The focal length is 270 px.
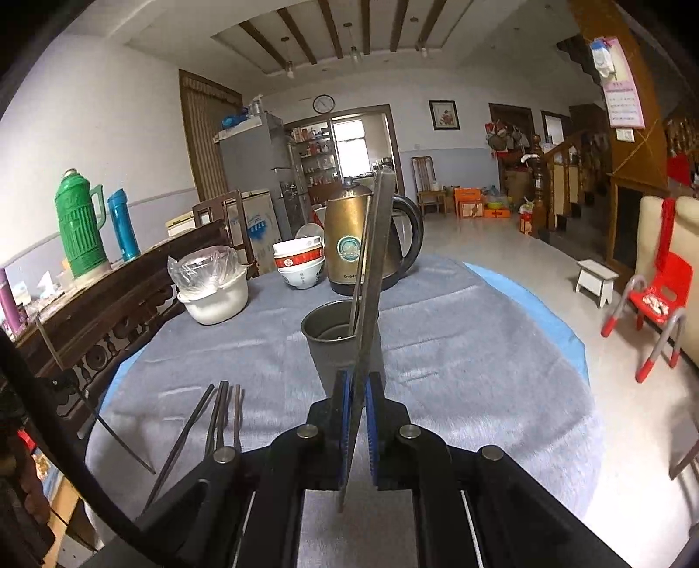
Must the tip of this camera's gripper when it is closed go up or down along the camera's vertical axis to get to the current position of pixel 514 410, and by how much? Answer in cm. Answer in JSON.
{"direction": "down", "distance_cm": 7.3}

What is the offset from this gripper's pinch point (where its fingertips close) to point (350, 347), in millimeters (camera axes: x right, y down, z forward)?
(-4, 0, 118)

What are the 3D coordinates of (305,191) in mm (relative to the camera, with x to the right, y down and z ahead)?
(-756, -1827, 3877)

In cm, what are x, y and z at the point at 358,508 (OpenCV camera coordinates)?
(0.3, 17.1, 18.3)

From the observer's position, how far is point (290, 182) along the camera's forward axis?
309.2cm

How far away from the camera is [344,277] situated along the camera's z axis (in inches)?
20.90

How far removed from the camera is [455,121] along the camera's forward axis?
3.553 m

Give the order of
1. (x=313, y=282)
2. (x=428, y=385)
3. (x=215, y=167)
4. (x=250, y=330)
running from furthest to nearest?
(x=215, y=167) > (x=313, y=282) > (x=250, y=330) > (x=428, y=385)

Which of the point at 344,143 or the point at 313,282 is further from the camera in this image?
the point at 344,143

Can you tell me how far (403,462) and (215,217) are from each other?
182.5 centimetres

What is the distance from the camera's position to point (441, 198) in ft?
13.101

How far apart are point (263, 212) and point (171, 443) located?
7.770 feet

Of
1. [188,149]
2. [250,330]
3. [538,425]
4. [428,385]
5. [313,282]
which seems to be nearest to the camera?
[538,425]

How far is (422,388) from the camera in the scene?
297 mm

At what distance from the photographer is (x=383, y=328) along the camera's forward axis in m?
0.423

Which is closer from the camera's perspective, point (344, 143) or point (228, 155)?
point (228, 155)

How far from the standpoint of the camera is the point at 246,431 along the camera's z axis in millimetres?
276

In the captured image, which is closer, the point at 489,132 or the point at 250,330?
the point at 250,330

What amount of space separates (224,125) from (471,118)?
12.867 ft

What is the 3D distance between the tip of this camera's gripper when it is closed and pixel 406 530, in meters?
0.150

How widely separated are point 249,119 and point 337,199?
2800 millimetres

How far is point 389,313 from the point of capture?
1.518 ft

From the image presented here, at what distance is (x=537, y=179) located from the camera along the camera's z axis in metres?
2.227

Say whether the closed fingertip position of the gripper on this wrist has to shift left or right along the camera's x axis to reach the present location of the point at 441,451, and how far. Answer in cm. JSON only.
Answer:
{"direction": "right", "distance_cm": 2.3}

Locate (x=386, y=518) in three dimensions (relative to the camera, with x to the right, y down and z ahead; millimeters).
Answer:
(27, 173, 170)

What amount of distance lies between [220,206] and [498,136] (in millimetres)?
4651

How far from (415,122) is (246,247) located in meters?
3.845
